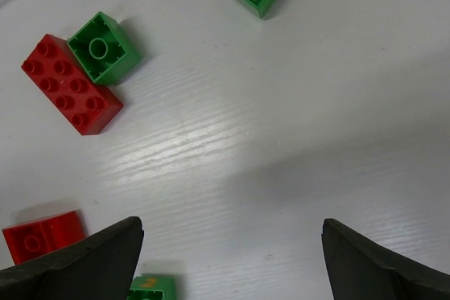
Along the camera's left-right direction, which way would the dark green lego at [262, 8] have to move to get farther from the red long lego at [88, 104]: left or right? Answer in JSON. Answer: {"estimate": "right"}
After img = np.flipud(img), which side of the dark green lego at [262, 8] is the green brick at [102, 48] on, left or right? Answer in JSON. Answer: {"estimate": "left"}
